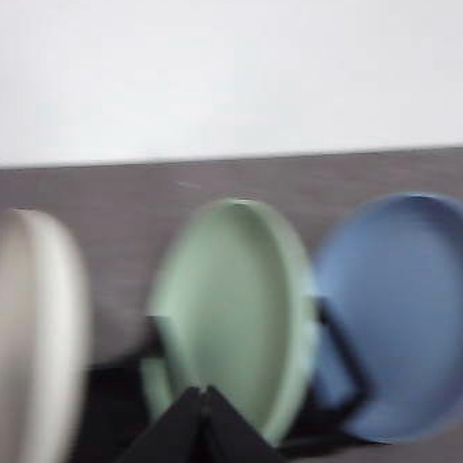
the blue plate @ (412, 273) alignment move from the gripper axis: 17.8 cm right / 10.9 cm down.
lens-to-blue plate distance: 53.0 cm.
